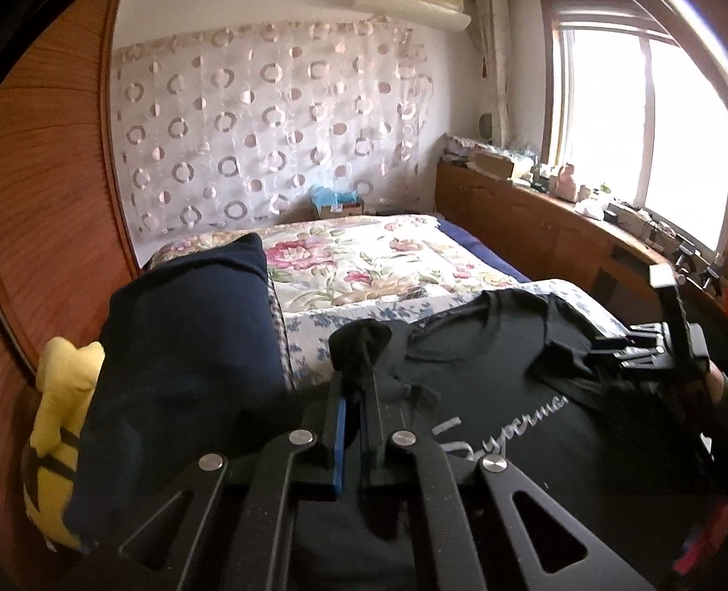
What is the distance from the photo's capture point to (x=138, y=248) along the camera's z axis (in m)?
1.609

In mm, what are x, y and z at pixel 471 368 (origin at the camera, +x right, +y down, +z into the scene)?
(108, 72, 274)

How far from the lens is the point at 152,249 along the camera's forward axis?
1663 mm

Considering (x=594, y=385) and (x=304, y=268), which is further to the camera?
(x=304, y=268)

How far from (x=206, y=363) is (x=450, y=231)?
4.591 feet

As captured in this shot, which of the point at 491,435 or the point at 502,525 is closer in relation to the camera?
the point at 502,525

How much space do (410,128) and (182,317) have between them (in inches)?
85.90

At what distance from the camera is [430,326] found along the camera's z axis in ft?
1.080

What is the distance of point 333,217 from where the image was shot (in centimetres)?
180.0

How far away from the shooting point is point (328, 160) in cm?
184.3

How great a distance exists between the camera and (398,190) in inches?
83.39

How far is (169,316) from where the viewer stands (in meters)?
0.183

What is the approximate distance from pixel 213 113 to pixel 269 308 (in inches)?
73.19

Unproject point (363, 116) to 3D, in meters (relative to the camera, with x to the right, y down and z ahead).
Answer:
(0.008, -1.239, 1.755)

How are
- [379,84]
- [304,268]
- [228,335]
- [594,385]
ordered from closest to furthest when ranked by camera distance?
[228,335]
[594,385]
[304,268]
[379,84]

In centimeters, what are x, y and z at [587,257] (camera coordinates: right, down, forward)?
(110.1, -20.6, 112.8)

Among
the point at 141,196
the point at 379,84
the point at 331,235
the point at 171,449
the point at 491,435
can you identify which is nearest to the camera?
the point at 171,449

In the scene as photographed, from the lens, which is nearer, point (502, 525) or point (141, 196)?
point (502, 525)

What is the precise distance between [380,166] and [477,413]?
2038mm

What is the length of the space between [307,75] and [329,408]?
6.710 feet

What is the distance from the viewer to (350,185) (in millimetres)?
1985

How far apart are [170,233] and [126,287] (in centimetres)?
186.9

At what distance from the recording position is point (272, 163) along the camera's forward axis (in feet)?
5.646
